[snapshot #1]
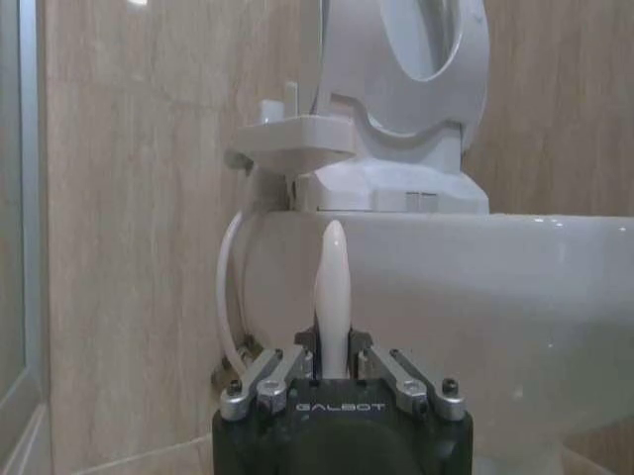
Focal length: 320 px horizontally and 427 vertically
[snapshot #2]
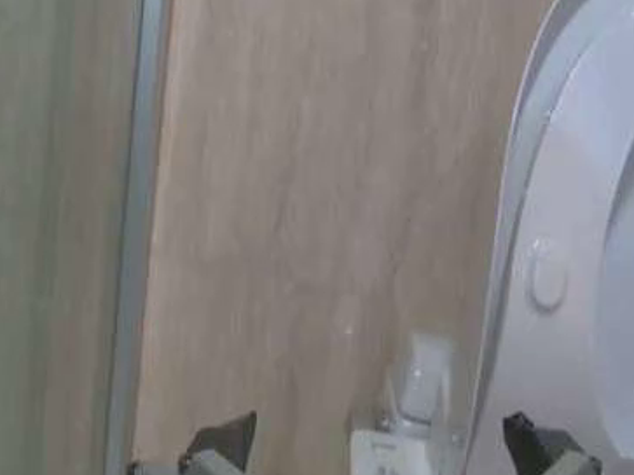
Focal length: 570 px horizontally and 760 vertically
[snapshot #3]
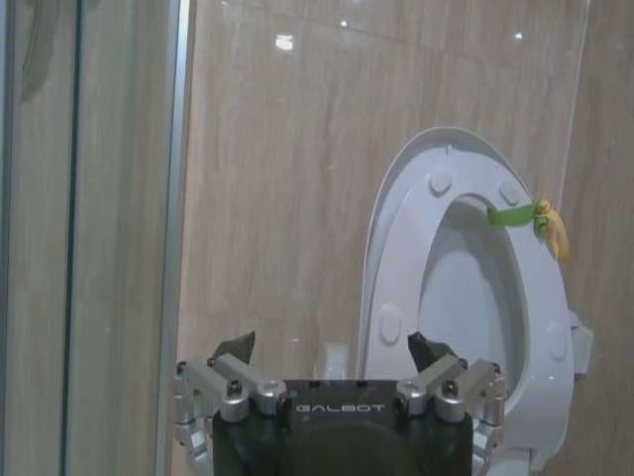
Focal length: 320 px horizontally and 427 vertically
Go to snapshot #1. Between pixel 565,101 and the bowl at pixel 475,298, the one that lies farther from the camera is pixel 565,101.
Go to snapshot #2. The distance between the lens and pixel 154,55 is 792 mm.
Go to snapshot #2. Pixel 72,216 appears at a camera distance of 689 mm.
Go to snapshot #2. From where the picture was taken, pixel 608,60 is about 507 mm away.
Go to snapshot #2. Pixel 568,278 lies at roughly 492 mm from the camera.
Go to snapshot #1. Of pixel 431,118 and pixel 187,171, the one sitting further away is pixel 187,171.
